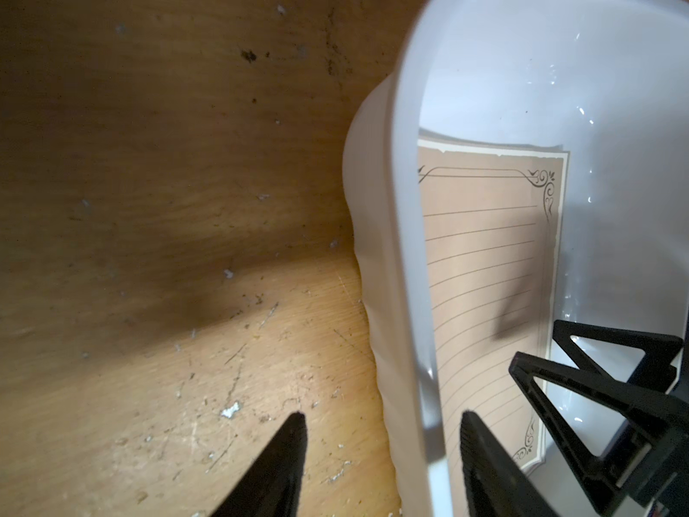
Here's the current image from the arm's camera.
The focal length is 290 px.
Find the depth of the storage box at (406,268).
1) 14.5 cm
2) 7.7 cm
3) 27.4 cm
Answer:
2) 7.7 cm
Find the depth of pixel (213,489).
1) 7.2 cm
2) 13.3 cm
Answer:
2) 13.3 cm
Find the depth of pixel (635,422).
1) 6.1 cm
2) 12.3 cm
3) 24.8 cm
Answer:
2) 12.3 cm
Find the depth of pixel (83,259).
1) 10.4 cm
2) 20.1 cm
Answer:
1) 10.4 cm
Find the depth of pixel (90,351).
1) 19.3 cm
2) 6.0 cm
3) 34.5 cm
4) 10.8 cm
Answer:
4) 10.8 cm
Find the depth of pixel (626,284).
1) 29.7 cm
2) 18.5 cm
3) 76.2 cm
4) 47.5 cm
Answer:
2) 18.5 cm
